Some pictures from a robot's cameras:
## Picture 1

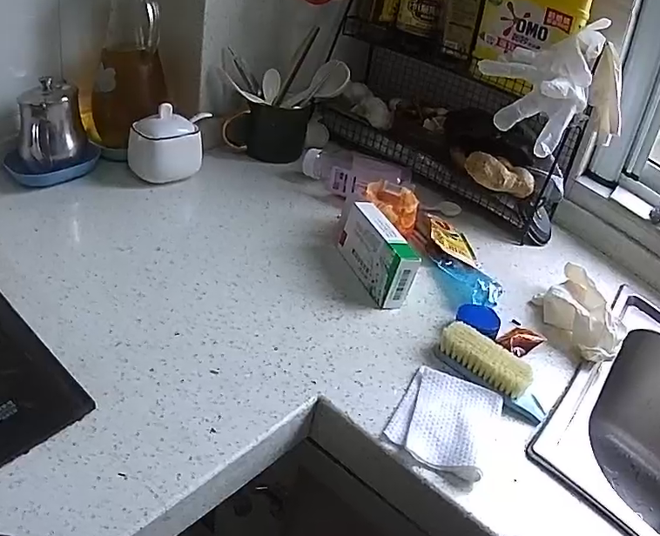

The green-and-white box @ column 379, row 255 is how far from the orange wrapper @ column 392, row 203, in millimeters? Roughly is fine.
approx. 96mm
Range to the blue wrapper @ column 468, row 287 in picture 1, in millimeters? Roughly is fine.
approx. 521mm
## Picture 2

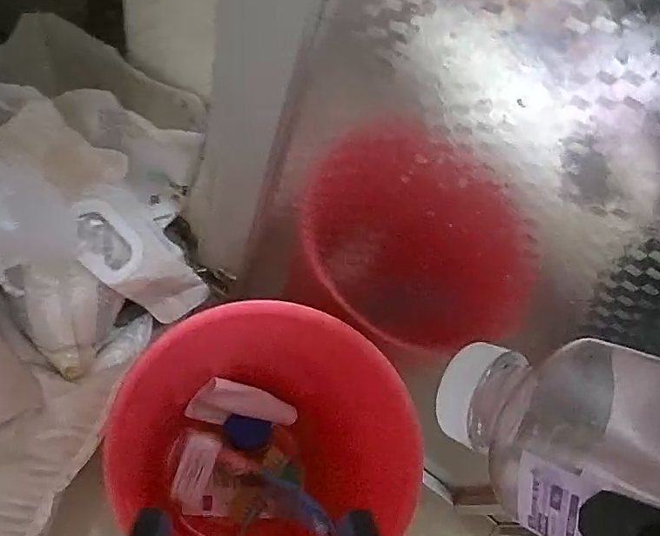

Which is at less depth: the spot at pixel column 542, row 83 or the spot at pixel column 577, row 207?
the spot at pixel column 542, row 83
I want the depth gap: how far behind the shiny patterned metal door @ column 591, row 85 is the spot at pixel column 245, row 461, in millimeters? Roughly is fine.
approx. 319mm
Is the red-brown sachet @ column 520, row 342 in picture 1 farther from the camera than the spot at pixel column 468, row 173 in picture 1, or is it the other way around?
the spot at pixel column 468, row 173 in picture 1
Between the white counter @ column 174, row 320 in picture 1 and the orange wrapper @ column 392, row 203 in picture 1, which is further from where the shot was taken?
the orange wrapper
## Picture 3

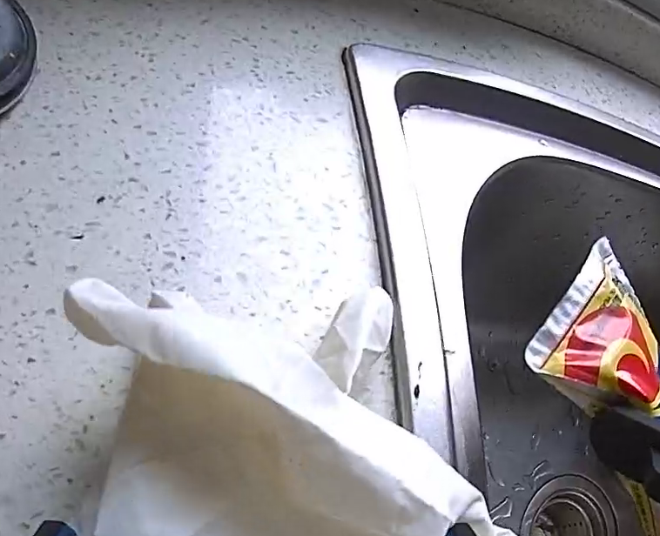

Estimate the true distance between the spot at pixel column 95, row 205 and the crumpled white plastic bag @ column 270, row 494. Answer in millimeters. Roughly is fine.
approx. 97mm
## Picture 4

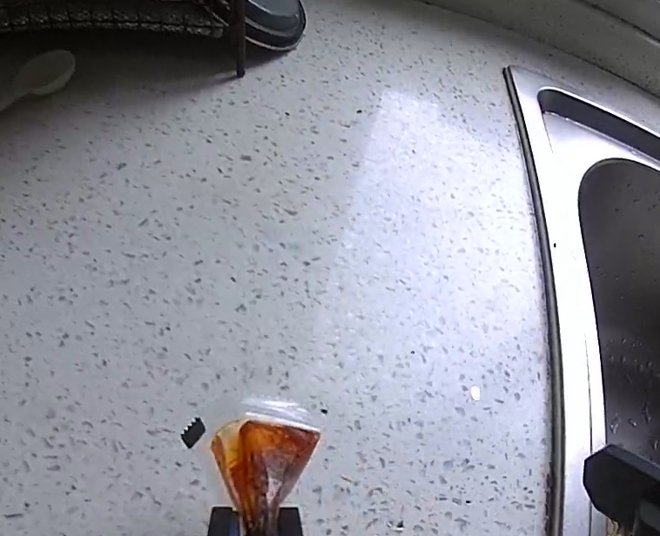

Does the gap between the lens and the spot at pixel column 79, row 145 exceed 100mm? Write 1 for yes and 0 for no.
1
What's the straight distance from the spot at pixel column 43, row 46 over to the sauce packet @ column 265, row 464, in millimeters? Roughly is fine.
approx. 256mm
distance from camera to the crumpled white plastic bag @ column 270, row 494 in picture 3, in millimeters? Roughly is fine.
approx. 95mm
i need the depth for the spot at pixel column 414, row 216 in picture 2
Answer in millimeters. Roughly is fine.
approx. 264mm
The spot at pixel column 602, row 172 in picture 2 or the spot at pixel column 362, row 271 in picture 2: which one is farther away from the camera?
the spot at pixel column 362, row 271 in picture 2
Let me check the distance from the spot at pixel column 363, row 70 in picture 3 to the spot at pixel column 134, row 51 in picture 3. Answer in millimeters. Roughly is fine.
approx. 85mm
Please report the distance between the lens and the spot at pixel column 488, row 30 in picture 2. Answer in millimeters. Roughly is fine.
approx. 164mm
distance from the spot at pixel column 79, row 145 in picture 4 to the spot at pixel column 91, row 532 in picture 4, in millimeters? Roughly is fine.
approx. 156mm
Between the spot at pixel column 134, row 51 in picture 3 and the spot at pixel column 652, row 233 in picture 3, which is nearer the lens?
the spot at pixel column 134, row 51 in picture 3
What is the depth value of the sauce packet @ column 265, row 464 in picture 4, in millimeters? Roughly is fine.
approx. 110mm
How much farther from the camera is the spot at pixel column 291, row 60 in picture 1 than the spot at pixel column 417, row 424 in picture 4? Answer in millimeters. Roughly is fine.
580mm
